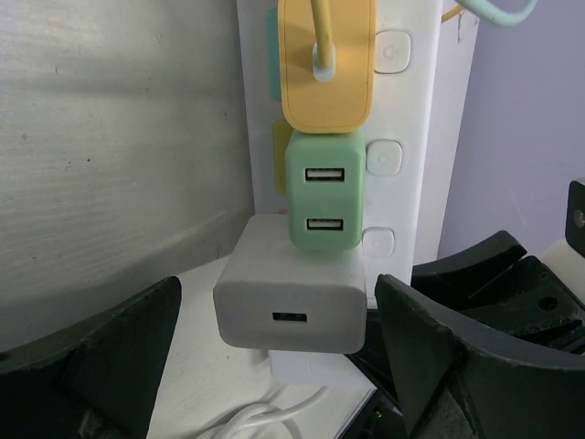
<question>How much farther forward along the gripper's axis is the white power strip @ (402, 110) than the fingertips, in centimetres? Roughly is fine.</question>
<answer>5</answer>
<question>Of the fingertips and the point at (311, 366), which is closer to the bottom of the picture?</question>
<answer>The point at (311, 366).</answer>
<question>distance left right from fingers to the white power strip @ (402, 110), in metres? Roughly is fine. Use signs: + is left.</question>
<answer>-0.05</answer>
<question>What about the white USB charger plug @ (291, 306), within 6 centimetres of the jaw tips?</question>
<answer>Yes.</answer>
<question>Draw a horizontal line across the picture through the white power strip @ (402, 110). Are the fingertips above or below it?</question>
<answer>Below.</answer>
